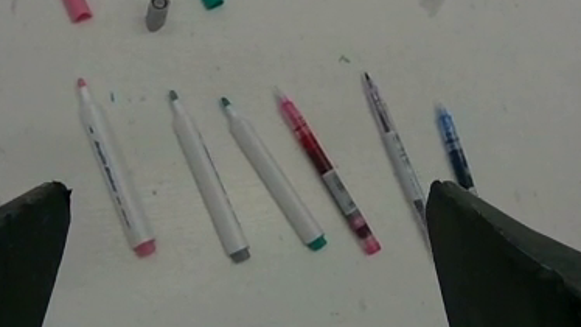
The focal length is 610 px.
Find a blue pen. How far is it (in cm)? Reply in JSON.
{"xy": [446, 128], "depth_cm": 43.1}
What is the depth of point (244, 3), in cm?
41.9
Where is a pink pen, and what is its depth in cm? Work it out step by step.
Location: (305, 136)
Endpoints: (276, 89), (375, 252)
Span in pixels = sqrt((375 - 276)**2 + (252 - 89)**2) = 191 px
Real span ~ 12.2 cm
Depth = focal length * real span / span in pixels = 610 * 12.2 / 191 = 39.0 cm
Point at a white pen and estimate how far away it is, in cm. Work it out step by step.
Location: (109, 154)
Endpoints: (79, 80), (147, 254)
Span in pixels = sqrt((147 - 79)**2 + (254 - 80)**2) = 187 px
Real span ~ 11.1 cm
Depth = focal length * real span / span in pixels = 610 * 11.1 / 187 = 36.2 cm
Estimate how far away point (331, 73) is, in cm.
42.1
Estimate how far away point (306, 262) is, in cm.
37.3
